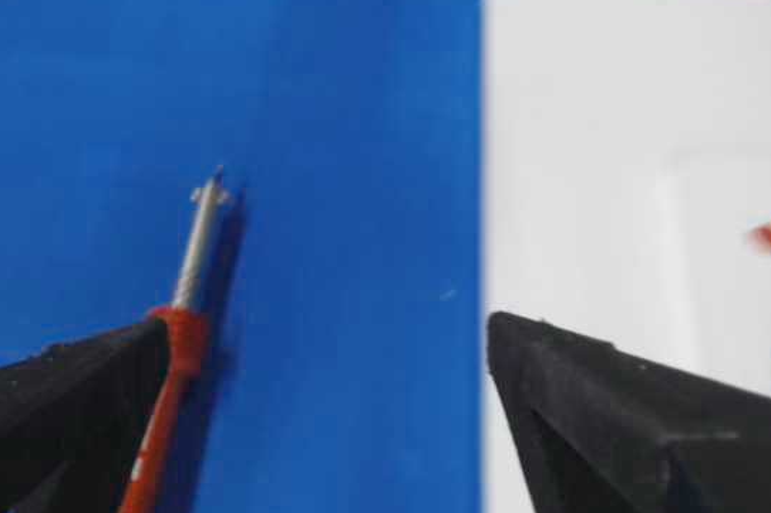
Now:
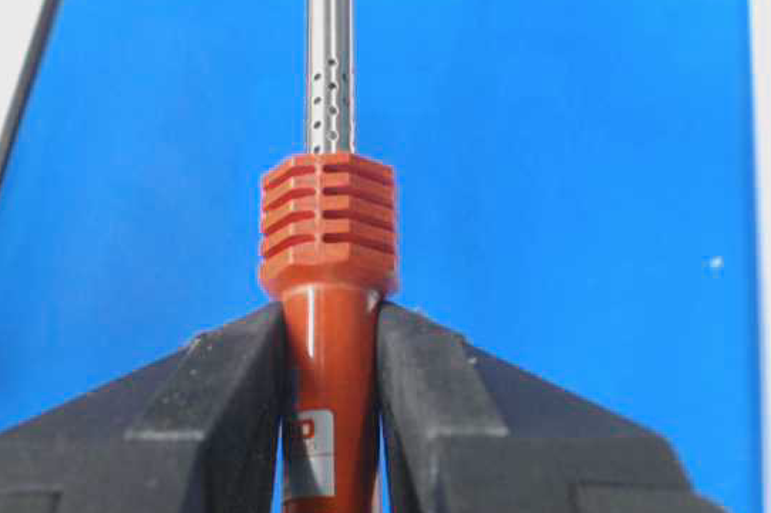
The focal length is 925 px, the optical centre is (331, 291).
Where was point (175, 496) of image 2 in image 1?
on the gripper
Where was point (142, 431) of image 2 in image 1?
on the gripper
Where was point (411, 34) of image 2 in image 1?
[219, 128]
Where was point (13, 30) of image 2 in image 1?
out of view
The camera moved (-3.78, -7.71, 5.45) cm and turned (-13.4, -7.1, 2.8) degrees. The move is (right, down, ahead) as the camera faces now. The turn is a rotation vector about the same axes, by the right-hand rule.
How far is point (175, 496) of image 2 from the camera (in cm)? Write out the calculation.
Same point in image 1: it moves with the camera, so can't triangulate
Depth ≈ 7.4 cm
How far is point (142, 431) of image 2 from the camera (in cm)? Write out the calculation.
Same point in image 1: it moves with the camera, so can't triangulate
Depth ≈ 8.6 cm
